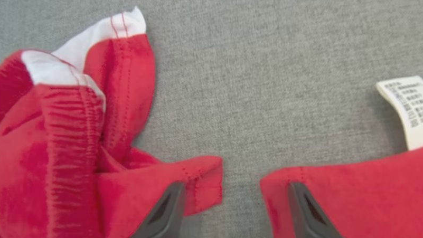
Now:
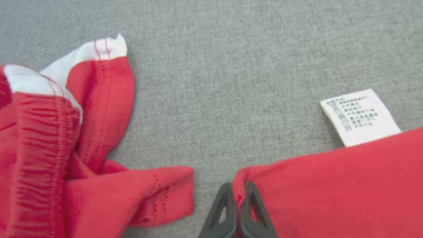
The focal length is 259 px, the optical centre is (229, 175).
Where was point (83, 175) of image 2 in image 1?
[112, 169]
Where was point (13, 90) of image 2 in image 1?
[35, 81]
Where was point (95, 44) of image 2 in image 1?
[111, 19]
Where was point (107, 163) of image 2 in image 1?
[132, 151]
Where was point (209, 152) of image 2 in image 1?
[238, 141]
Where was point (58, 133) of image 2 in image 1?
[86, 127]
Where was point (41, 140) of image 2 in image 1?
[70, 136]
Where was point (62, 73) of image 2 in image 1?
[79, 54]
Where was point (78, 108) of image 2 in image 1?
[101, 96]
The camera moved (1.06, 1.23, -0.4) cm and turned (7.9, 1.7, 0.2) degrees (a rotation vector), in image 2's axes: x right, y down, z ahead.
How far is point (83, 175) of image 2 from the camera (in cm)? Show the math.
Same point in image 1: (112, 169)
Lens distortion: small
Corrected for the turn = (112, 169) rotated by (-7.9, -1.7, -0.2) degrees = (102, 205)
Disparity in y = 205 − 175 = 30 px
Pixels from centre = 205 − 175 = 30 px
Depth = (focal length × move down − pixels from centre × move ahead) / disparity = (259 × 1.23 − 30 × (-0.4)) / 30 = (318.57 − (-12)) / 30 = 330.57 / 30 = 11.0 cm
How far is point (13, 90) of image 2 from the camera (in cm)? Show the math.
Same point in image 1: (35, 81)
Lens distortion: too large to triangulate
Estimated depth ≈ 10.0 cm
